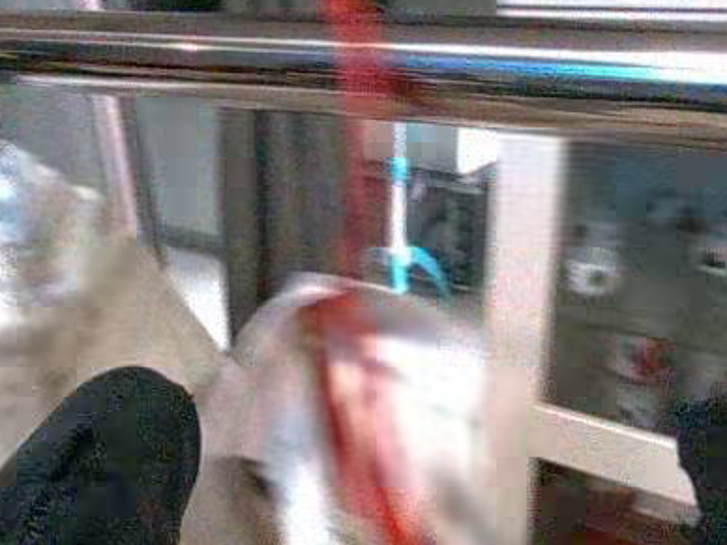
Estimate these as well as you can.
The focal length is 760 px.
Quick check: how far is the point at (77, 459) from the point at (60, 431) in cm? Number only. 0.6
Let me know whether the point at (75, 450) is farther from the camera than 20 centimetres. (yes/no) no
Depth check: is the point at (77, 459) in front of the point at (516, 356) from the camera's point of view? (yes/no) yes
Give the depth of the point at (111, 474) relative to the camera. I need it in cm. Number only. 7.5
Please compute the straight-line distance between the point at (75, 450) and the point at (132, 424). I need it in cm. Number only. 1.0
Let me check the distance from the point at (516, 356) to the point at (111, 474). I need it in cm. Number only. 73.1
